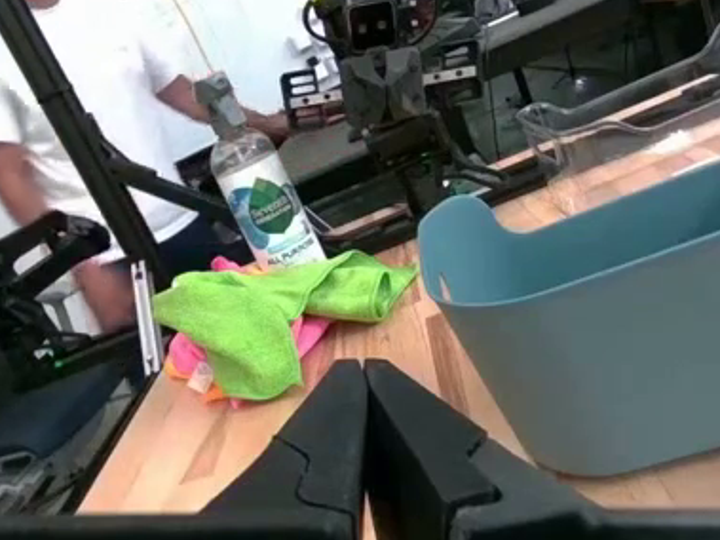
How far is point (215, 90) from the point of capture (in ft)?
1.987

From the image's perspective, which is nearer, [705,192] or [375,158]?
[705,192]

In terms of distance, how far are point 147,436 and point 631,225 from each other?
1.464ft

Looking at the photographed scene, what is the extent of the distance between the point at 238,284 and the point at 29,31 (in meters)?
0.407

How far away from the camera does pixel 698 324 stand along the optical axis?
26.5cm

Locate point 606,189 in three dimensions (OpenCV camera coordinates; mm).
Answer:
(252, -83, 657)

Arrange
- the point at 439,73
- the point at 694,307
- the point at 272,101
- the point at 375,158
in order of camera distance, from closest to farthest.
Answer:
1. the point at 694,307
2. the point at 439,73
3. the point at 375,158
4. the point at 272,101

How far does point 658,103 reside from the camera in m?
0.778

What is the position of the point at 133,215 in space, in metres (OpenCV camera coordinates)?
(-0.289, -0.069, 0.766)

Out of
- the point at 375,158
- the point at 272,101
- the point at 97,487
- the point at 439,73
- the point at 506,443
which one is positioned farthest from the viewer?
the point at 272,101

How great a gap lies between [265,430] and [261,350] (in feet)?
0.233

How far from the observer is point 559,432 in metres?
0.303

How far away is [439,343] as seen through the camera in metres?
0.513

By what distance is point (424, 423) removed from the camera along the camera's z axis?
8.0 centimetres

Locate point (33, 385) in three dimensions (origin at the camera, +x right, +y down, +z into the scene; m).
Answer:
(-0.479, 0.168, 0.858)

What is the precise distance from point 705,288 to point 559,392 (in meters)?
0.074

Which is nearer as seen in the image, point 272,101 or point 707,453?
point 707,453

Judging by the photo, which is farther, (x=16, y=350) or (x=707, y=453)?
(x=16, y=350)

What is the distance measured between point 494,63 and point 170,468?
849 millimetres

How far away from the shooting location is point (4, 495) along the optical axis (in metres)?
1.617

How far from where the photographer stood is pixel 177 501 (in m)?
0.448

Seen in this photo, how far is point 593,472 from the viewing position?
1.026 ft

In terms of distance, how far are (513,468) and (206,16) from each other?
356.5 centimetres
